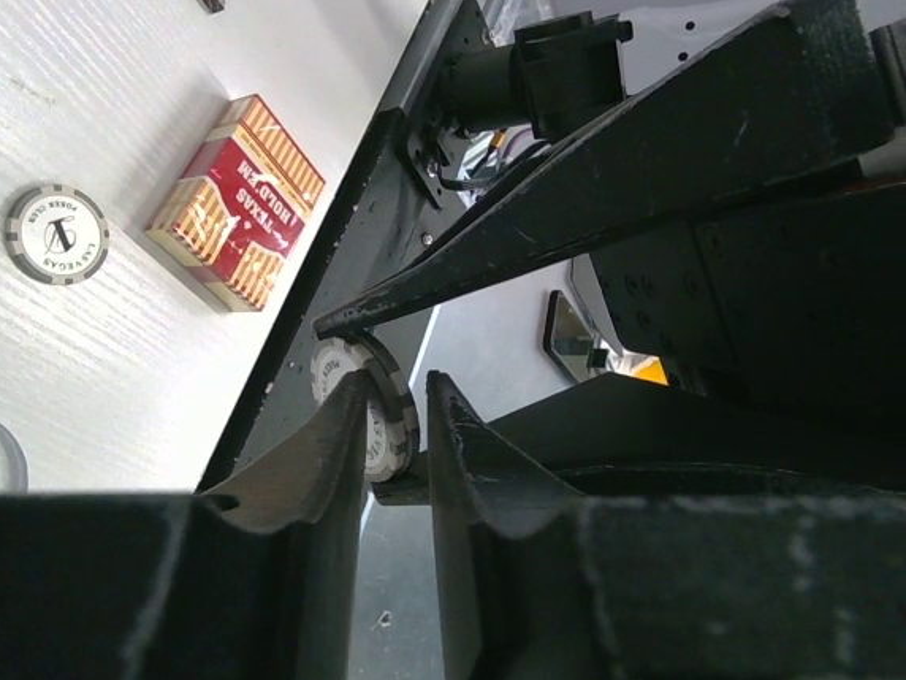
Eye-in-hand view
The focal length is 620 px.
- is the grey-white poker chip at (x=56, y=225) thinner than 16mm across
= no
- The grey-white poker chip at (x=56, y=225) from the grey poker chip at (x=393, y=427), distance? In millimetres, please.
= 177
